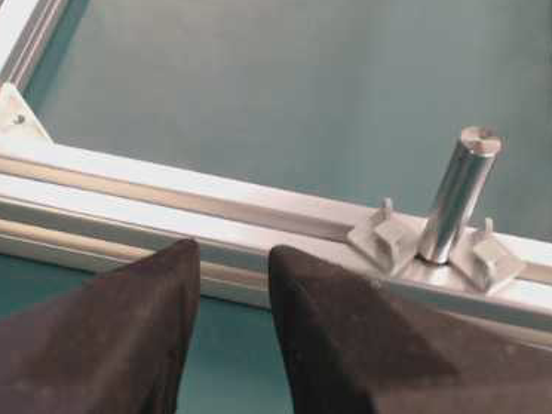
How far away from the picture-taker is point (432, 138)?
0.393 metres

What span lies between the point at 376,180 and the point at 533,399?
295mm

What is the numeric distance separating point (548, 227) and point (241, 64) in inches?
5.64

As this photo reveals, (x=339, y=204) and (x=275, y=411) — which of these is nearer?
(x=275, y=411)

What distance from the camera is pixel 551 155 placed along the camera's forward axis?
0.396 metres

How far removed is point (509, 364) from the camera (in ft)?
0.284

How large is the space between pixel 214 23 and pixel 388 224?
155mm

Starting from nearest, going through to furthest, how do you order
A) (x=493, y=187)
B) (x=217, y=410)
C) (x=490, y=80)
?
1. (x=217, y=410)
2. (x=493, y=187)
3. (x=490, y=80)

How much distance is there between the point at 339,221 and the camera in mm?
319

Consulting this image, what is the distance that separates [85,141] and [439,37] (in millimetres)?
174

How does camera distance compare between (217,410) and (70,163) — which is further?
(70,163)

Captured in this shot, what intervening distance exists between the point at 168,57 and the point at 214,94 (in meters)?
0.030

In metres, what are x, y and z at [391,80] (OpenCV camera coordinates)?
(0.050, -0.054, 0.414)

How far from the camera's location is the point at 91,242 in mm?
317

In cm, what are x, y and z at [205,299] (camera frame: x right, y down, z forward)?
(-2.4, 3.2, 32.5)

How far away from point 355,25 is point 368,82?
0.038m

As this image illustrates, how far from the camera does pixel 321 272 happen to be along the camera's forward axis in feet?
0.413

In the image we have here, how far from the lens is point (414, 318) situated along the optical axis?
10.1 cm

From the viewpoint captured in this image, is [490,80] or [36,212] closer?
[36,212]

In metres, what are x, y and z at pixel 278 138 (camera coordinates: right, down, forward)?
(0.001, -0.027, 0.381)

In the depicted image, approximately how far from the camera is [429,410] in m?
0.077

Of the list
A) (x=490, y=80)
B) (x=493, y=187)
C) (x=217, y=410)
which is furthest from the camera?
(x=490, y=80)

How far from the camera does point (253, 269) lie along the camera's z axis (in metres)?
0.313
